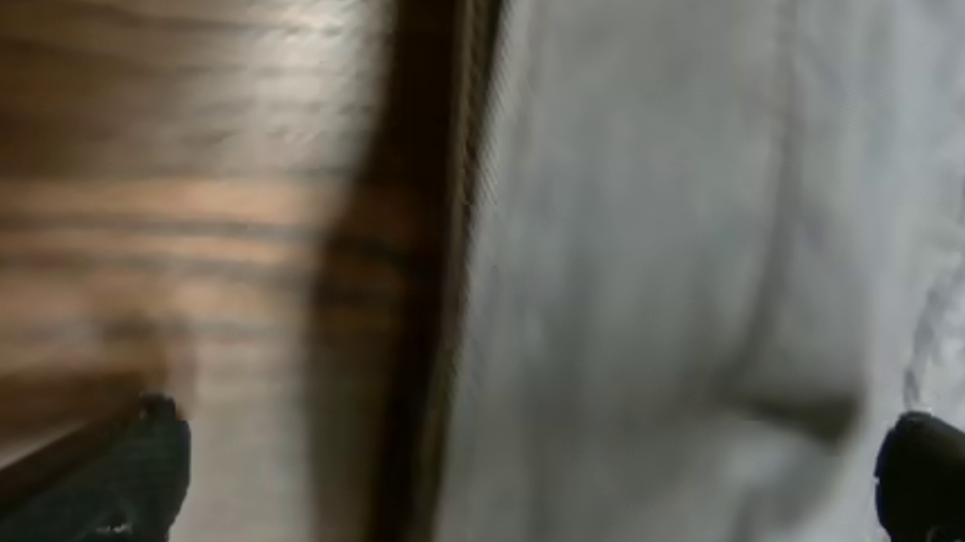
For alignment with the cloth @ (862,199), the direction of travel is right.
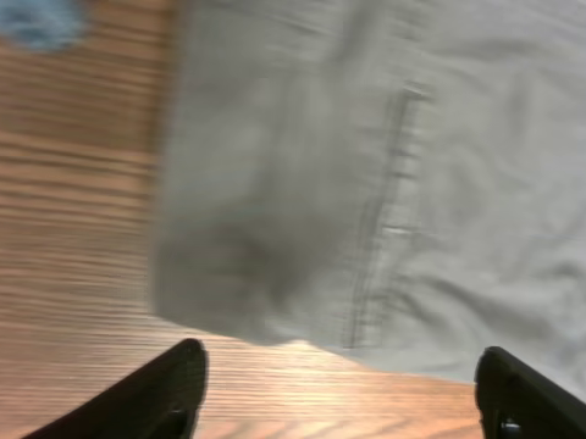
For alignment with the cloth @ (447,187), the direction of travel is right.
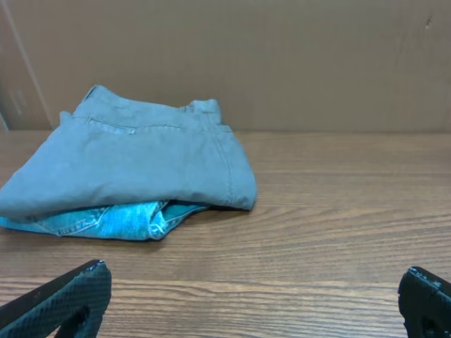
For alignment with the grey cloth @ (132,151), the direction of travel is left.
